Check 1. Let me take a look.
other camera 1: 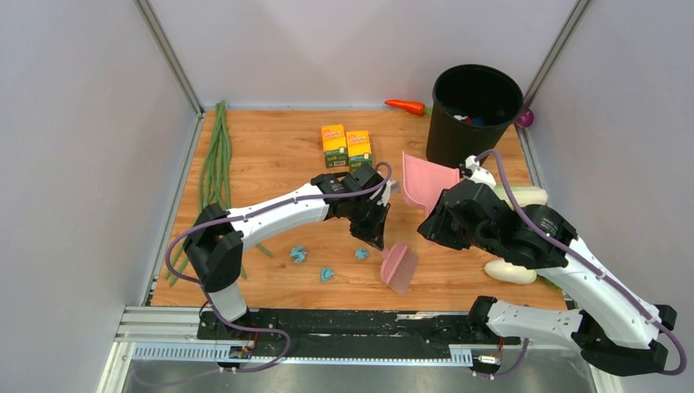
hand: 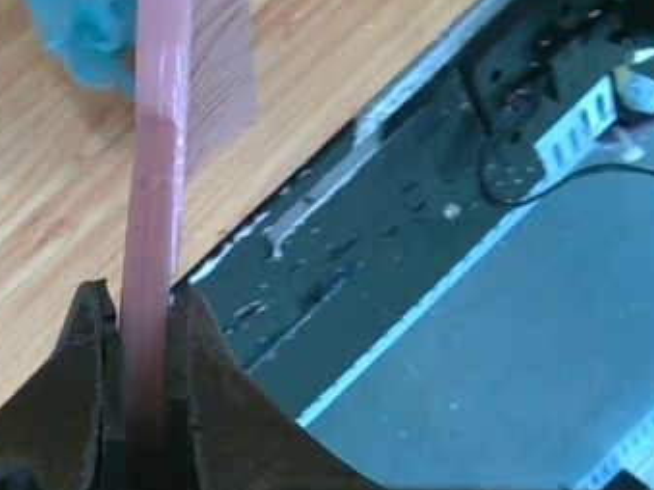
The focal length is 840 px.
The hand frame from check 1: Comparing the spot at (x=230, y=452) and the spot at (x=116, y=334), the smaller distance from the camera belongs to the spot at (x=230, y=452).
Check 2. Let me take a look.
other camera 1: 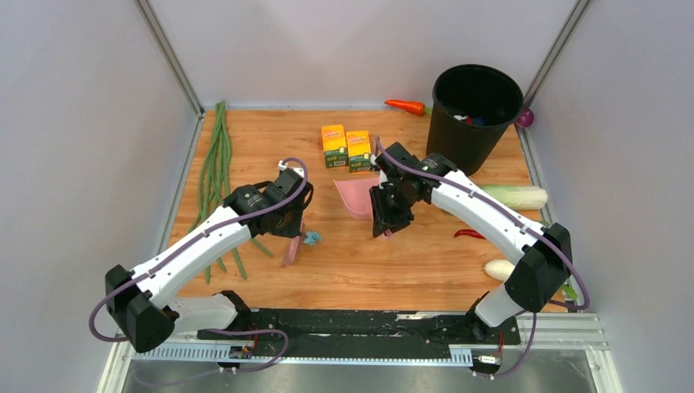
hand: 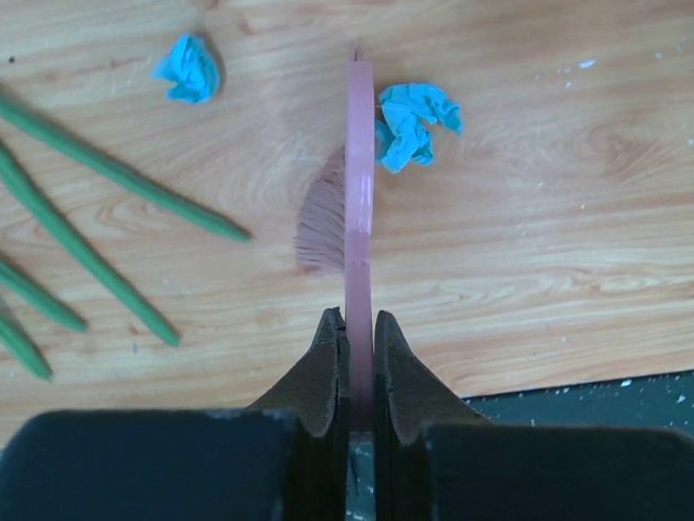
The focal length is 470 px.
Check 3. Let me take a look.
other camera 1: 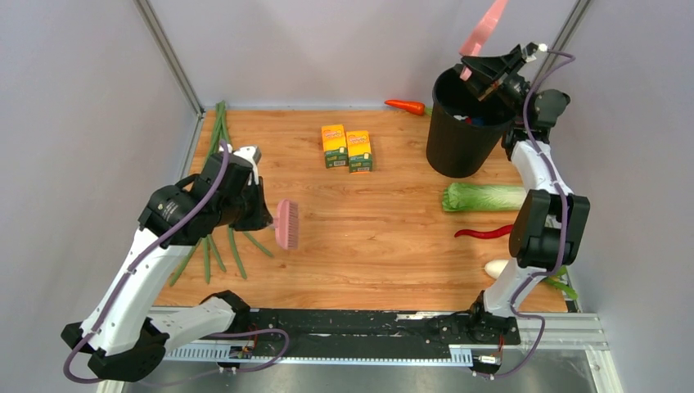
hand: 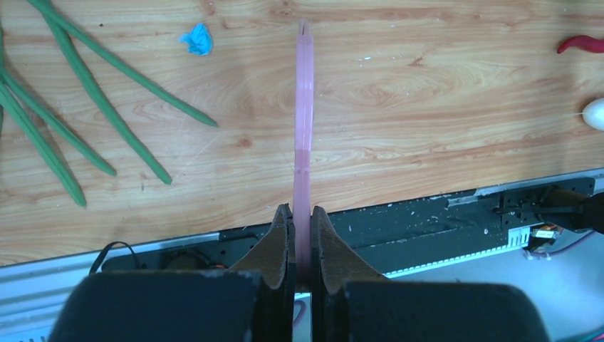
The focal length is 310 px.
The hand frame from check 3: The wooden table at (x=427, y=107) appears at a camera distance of 45 centimeters.
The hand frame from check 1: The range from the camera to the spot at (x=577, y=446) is 65 centimeters.
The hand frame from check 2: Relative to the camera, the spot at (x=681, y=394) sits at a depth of 32 centimeters.
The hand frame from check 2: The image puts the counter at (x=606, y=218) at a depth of 28 centimeters.
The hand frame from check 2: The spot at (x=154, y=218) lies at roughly 30 centimeters from the camera.
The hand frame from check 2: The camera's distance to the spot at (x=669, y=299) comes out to 30 centimeters.
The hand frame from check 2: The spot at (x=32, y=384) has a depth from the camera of 35 centimeters.
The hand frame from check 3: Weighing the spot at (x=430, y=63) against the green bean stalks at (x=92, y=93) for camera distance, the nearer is the green bean stalks at (x=92, y=93).
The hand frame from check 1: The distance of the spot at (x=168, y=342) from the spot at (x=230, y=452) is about 3 centimeters.
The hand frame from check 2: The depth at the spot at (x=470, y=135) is 27 centimeters.
